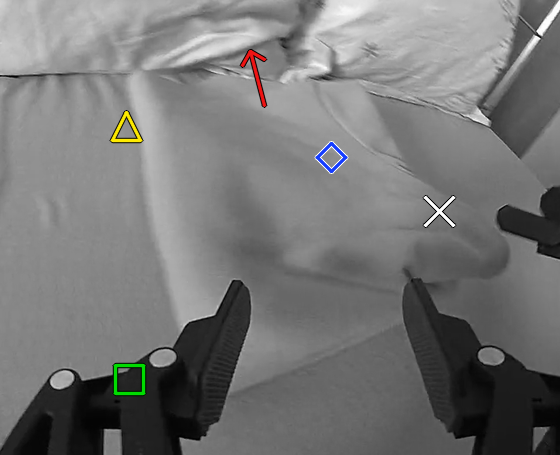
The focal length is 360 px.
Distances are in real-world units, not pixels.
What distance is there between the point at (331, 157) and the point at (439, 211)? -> About 8.7 centimeters
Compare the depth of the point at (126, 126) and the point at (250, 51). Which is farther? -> The point at (250, 51)
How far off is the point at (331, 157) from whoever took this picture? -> About 25.5 centimeters
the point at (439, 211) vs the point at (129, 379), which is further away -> The point at (439, 211)
